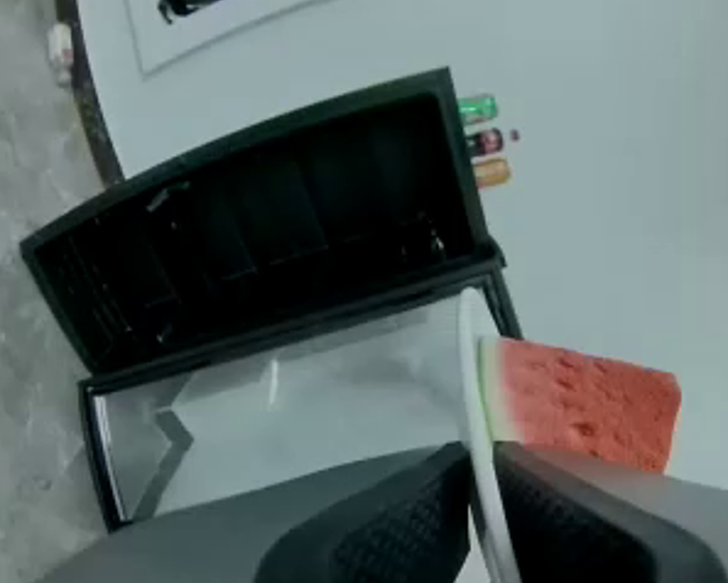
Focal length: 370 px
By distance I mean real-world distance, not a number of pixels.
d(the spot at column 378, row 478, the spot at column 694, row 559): 67 millimetres
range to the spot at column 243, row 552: 60 millimetres
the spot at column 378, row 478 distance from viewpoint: 85 millimetres
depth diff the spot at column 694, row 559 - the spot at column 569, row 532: -30 millimetres
